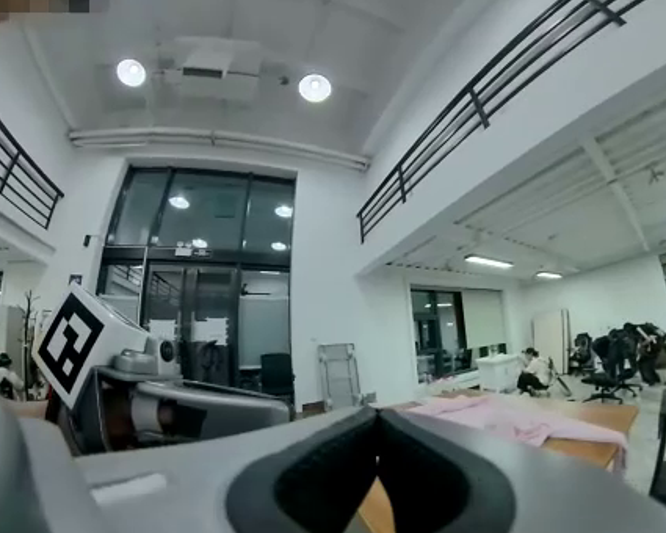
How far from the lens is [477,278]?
5.412 m

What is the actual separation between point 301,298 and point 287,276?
55.6 cm

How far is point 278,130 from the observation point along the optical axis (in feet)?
14.878

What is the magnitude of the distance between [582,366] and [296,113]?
8.663 metres

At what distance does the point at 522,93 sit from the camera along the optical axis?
1451mm

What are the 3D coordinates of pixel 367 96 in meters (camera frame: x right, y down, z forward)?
(0.549, -3.365, 4.173)

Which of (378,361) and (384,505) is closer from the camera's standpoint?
(384,505)

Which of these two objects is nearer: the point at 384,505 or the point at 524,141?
the point at 384,505

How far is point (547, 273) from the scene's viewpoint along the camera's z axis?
13.364ft

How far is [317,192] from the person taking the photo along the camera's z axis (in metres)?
4.782

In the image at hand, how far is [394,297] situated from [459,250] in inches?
62.72

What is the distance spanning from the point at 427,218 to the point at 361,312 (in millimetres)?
2371

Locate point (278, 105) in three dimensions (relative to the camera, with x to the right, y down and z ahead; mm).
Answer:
(-1169, -3164, 4334)

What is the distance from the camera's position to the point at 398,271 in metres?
4.814

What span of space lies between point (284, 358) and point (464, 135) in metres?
4.031

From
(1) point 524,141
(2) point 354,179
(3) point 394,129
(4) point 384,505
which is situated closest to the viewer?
(4) point 384,505

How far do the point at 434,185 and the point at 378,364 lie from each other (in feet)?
10.480

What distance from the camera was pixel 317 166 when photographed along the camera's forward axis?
497.1 cm

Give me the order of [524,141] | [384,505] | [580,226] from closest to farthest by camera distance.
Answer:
1. [384,505]
2. [524,141]
3. [580,226]

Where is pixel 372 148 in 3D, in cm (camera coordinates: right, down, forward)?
(73.0, -243.8, 460.0)

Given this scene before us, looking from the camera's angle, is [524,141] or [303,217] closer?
[524,141]

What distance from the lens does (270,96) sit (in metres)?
4.127

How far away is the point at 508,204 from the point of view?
236.5 cm
